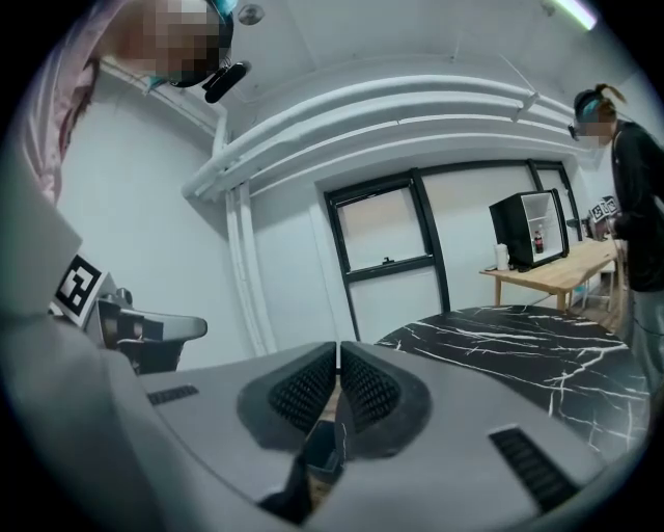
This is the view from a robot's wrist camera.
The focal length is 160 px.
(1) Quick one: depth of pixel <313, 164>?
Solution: around 1285 millimeters
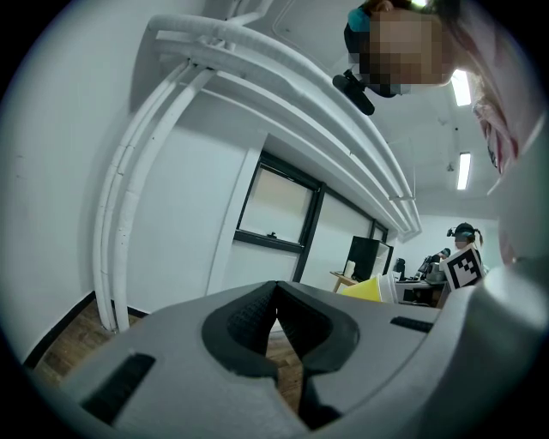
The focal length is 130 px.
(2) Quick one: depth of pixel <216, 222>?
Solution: around 859 millimeters
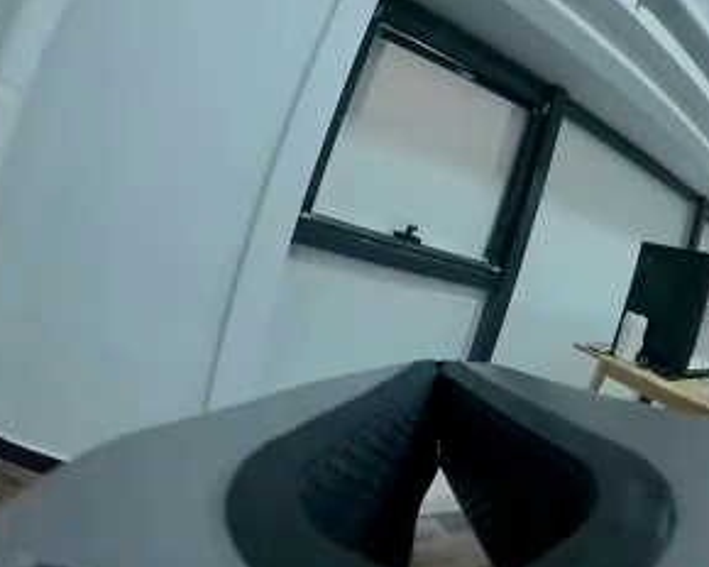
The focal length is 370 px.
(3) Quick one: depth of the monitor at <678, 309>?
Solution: around 1084 millimeters
